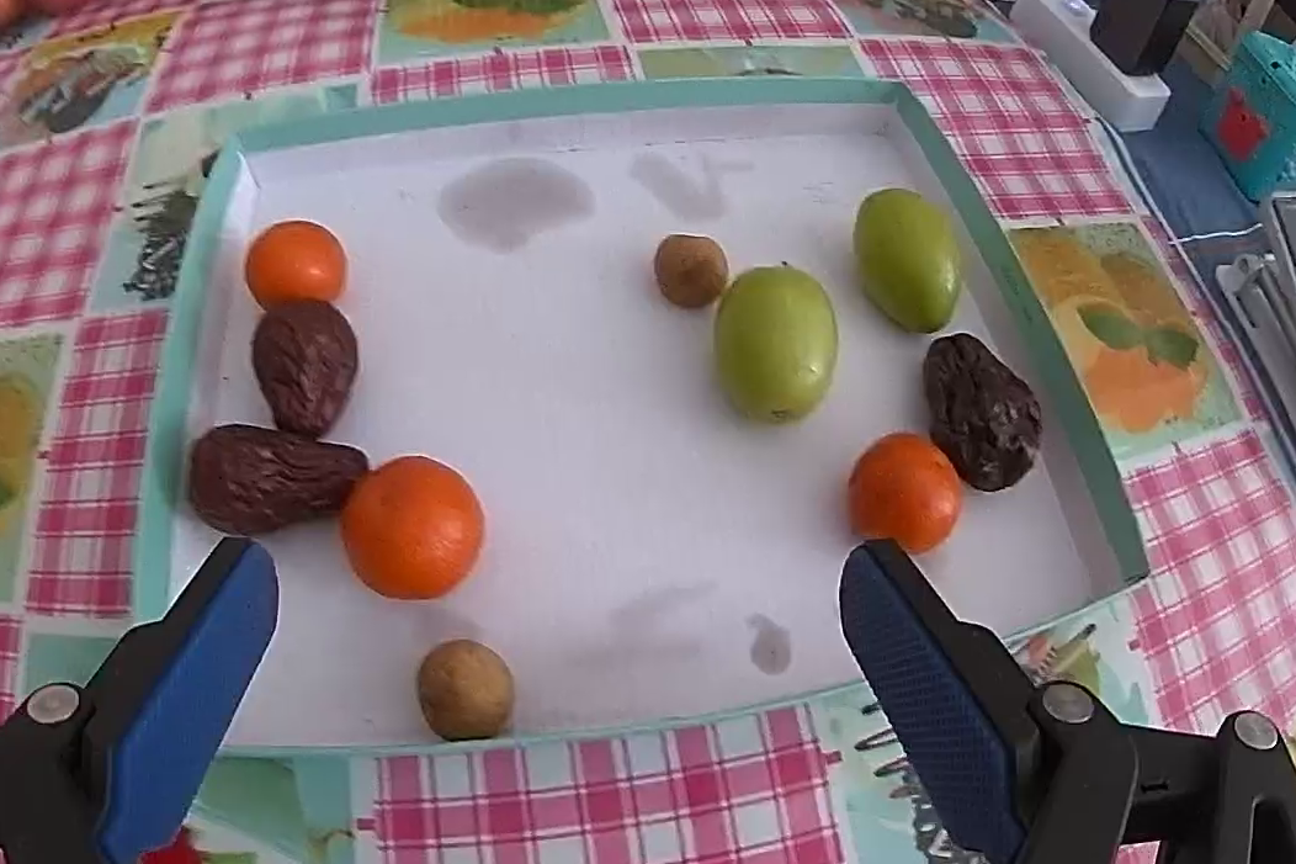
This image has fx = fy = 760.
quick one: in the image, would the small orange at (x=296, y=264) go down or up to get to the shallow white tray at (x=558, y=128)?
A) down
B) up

B) up

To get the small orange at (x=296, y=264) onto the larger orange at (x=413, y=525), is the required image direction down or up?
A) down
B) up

A) down

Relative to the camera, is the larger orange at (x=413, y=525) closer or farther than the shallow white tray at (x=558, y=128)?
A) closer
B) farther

A) closer

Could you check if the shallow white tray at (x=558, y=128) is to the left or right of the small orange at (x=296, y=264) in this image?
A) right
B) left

A) right

